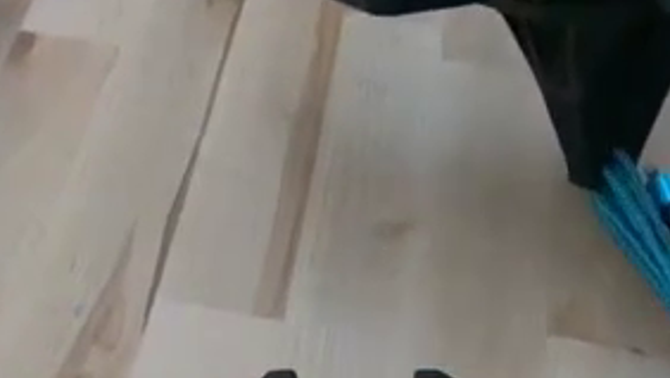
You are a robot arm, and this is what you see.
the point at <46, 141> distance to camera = 29 cm
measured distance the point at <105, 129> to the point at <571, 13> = 17 cm
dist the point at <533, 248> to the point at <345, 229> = 7 cm
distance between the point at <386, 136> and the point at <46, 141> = 13 cm
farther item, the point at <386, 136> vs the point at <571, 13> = the point at <386, 136>
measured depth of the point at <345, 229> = 28 cm
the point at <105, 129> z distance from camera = 30 cm
